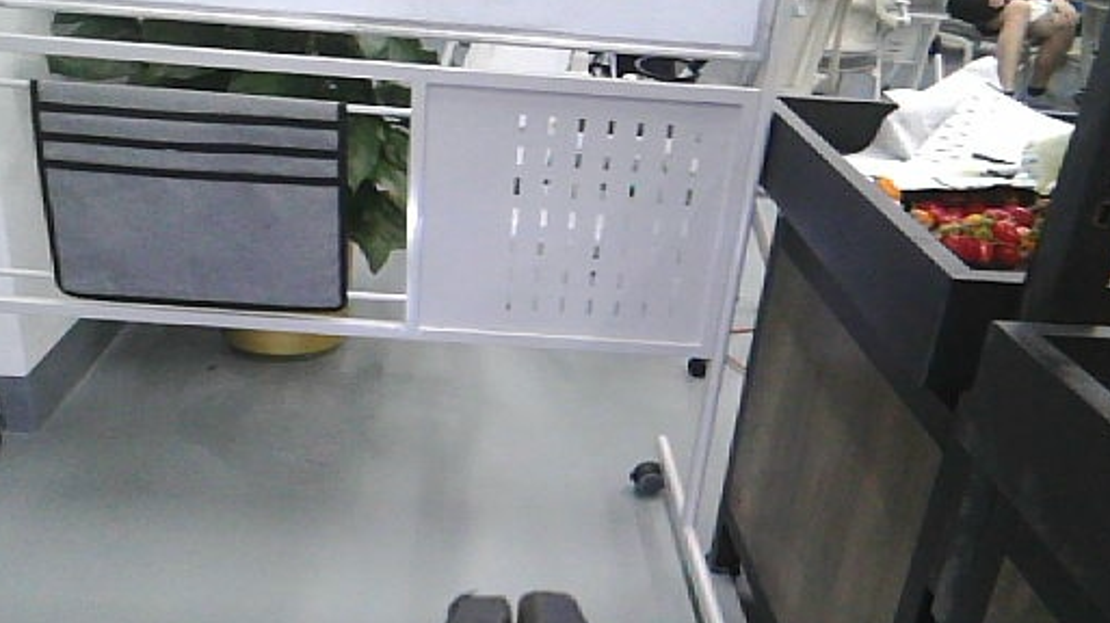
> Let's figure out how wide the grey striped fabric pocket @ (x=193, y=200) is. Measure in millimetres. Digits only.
413
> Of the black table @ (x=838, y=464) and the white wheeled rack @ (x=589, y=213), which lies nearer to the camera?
black table
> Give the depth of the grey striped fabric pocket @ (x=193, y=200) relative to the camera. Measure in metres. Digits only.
1.458
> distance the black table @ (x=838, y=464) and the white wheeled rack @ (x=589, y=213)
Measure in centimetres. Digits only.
49.6
